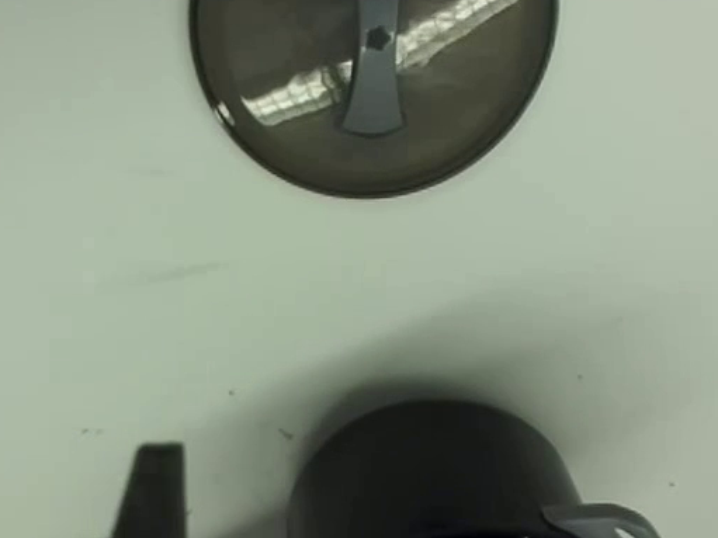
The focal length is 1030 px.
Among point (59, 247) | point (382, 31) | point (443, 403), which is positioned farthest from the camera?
point (443, 403)

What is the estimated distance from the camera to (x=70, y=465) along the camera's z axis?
0.390 metres

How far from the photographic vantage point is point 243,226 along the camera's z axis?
354 millimetres

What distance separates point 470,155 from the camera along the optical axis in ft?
1.141

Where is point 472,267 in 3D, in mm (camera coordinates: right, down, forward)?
(39, 0, 367)

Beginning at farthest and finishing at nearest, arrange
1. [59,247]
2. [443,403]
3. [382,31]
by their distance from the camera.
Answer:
[443,403] → [59,247] → [382,31]

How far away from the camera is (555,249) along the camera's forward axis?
36.7 cm

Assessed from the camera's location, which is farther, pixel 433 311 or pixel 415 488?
pixel 433 311

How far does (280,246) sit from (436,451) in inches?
3.47

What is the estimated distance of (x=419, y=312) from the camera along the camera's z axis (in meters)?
0.373

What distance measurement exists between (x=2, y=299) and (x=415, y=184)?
0.151 meters

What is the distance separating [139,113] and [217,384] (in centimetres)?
10.5

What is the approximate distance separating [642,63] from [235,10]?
0.129 meters

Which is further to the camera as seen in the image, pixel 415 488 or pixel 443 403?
pixel 443 403

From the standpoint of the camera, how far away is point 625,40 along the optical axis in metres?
0.338

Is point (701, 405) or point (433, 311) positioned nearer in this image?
point (433, 311)

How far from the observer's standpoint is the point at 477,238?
0.363 m

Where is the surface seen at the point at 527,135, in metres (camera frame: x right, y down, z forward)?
(0.054, -0.043, 0.349)

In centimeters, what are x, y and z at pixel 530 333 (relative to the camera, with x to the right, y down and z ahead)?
(6.1, 2.4, 38.1)

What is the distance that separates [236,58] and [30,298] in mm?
114

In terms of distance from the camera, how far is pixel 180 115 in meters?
0.336

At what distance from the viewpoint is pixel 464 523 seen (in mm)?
309

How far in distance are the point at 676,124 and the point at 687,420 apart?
0.118 meters
